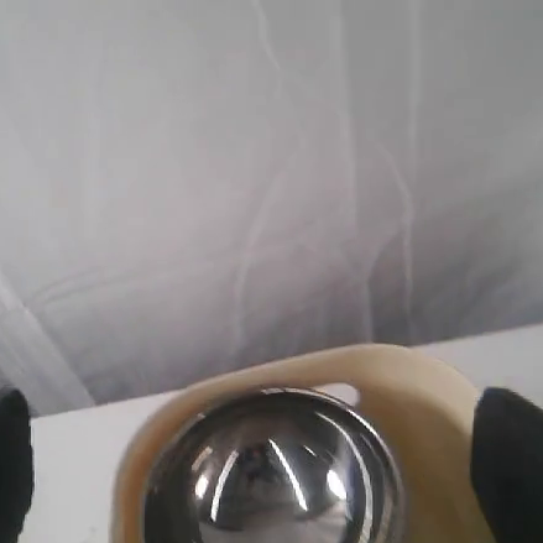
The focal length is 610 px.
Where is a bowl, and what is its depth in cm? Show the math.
Pixel: (271, 496)
Endpoints: (147, 491), (401, 491)
Span in pixels = 401 − 147 = 254 px
True span ≈ 11.7 cm
Distance from the camera = focal length × true span / span in pixels = 610 × 11.7 / 254 = 28.1 cm
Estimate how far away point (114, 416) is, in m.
0.50
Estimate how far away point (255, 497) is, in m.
0.30
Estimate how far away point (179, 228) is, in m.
0.45
